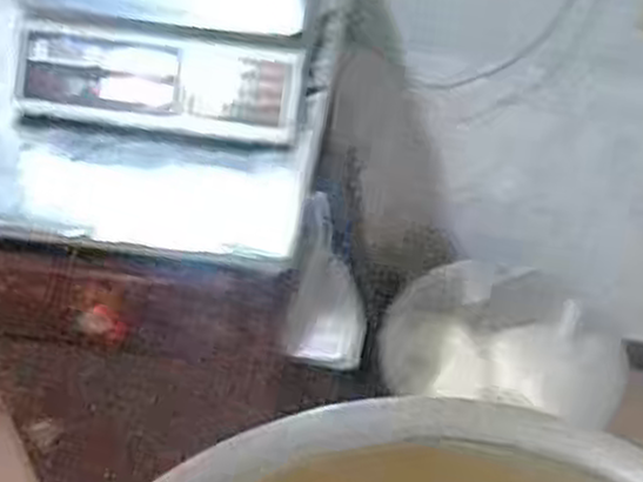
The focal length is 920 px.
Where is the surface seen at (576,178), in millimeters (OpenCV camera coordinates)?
(417, -101, 1515)

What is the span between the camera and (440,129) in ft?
4.807

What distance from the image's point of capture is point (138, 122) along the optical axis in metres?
1.048

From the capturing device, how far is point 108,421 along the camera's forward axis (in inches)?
44.24

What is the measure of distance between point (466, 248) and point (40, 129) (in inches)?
29.67

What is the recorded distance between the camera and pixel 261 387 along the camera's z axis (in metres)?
1.088

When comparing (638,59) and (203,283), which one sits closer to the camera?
(203,283)

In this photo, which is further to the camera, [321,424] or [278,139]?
[278,139]

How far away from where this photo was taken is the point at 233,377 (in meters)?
1.073

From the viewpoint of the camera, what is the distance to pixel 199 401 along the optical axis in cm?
107.0

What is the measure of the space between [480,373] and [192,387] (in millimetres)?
615

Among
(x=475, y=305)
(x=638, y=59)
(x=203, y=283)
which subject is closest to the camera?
(x=203, y=283)

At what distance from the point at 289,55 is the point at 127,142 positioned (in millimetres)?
204

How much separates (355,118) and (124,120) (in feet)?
1.609

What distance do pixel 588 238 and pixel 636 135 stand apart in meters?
0.199

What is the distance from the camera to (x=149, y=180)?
1.042 meters

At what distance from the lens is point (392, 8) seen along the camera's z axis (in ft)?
4.458

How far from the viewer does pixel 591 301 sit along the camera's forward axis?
1.618 m

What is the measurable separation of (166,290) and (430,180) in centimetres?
60.9

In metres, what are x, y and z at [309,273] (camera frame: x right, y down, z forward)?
(-0.013, 0.039, 1.095)

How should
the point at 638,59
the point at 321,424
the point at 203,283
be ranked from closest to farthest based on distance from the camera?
the point at 321,424 < the point at 203,283 < the point at 638,59

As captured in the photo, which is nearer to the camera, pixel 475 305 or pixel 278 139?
pixel 278 139

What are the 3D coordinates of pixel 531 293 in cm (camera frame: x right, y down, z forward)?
(35.1, 8.8, 153.2)
